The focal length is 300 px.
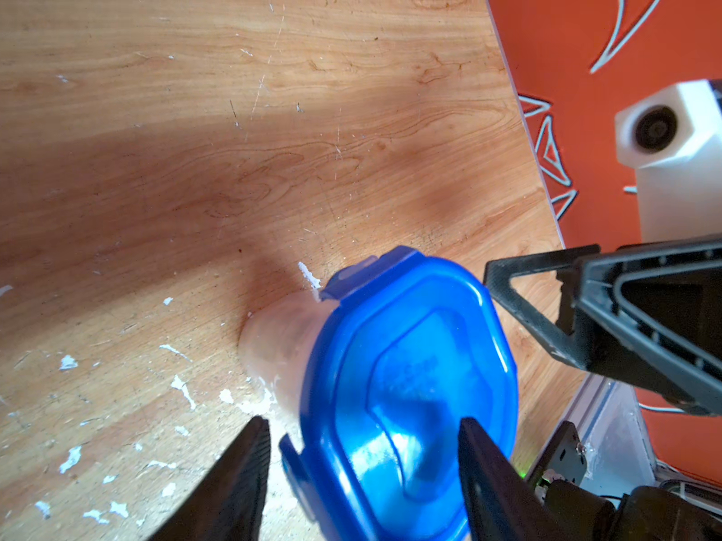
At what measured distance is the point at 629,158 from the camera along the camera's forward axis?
167 millimetres

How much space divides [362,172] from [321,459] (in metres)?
0.224

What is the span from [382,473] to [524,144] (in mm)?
447

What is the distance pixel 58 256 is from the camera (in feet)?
0.528

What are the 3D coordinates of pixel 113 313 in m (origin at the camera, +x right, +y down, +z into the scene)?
(-0.136, 0.022, 0.170)

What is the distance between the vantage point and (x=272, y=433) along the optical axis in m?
0.208

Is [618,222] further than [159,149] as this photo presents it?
Yes

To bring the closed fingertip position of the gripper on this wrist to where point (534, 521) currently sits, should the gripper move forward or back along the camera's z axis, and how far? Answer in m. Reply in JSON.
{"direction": "back", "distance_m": 0.036}

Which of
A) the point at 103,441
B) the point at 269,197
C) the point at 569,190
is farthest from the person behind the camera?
the point at 569,190

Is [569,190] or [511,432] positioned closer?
[511,432]

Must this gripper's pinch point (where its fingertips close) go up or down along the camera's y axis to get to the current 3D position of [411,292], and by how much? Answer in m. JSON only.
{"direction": "up", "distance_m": 0.042}

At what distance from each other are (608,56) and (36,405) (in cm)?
63.4

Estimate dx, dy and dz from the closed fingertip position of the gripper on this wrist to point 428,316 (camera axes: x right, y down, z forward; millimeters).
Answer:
(20, -34, 2)

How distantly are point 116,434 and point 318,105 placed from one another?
246 mm

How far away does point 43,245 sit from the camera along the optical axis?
15.8 centimetres

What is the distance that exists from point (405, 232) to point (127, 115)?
0.709 ft

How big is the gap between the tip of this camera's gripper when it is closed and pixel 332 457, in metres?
0.019

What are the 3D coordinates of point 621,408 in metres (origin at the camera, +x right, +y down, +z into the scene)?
(0.424, 0.210, 0.488)

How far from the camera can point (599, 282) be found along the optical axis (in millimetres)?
132

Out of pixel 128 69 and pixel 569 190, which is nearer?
pixel 128 69

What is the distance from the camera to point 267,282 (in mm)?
215

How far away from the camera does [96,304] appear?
167 mm

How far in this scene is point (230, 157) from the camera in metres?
0.209

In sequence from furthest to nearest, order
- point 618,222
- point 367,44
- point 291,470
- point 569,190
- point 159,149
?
point 569,190 → point 618,222 → point 367,44 → point 159,149 → point 291,470

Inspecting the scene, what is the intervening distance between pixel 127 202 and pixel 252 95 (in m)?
0.109

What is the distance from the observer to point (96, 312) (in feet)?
0.548

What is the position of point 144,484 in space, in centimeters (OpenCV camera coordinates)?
(-11.8, 10.9, 17.2)
